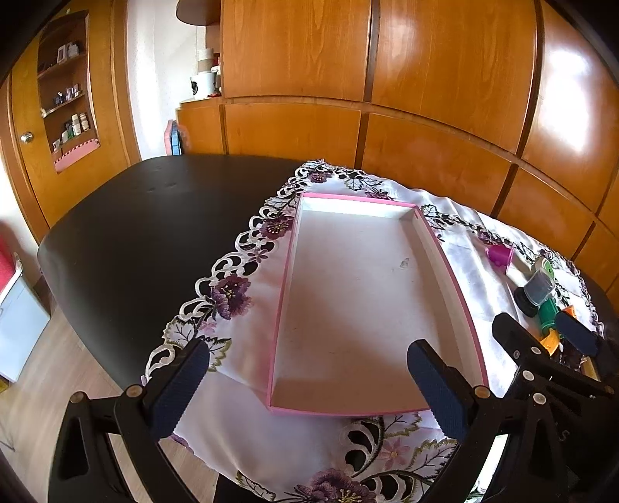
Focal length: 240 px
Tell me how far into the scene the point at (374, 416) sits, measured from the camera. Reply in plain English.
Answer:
About 6.6 inches.
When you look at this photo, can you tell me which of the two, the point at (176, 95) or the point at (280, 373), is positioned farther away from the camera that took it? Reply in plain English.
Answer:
The point at (176, 95) sits farther back.
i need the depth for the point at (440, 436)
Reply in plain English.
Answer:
Depth: 5.8 inches.
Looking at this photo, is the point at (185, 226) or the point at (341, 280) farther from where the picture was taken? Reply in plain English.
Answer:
The farther one is the point at (185, 226).
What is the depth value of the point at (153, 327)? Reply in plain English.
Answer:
Around 8.5 inches.
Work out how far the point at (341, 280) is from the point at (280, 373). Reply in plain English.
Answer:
approx 5.0 inches
